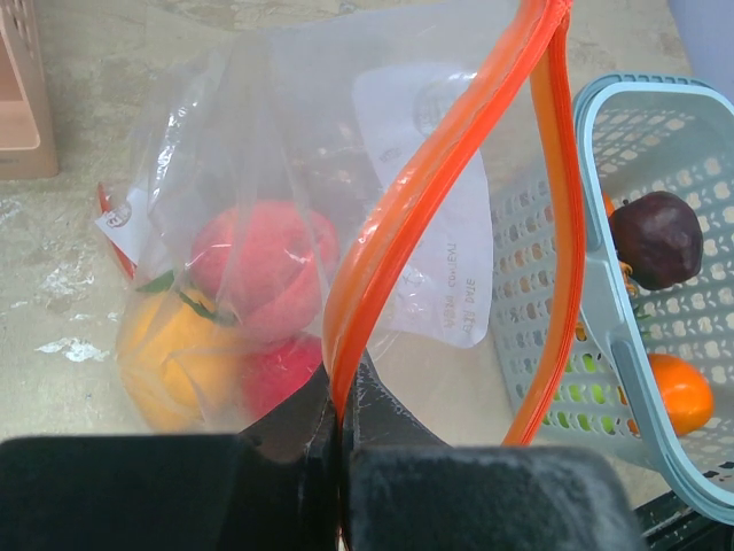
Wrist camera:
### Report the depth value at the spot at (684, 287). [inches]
roughly 16.1 inches

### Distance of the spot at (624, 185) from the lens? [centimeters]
roughly 43.1 centimeters

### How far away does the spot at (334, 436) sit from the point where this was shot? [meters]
roughly 0.076 meters

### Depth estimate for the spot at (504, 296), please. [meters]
roughly 0.403 meters

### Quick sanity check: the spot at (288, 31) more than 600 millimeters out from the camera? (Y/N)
N

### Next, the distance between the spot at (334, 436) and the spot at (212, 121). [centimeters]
roughly 35.6 centimeters

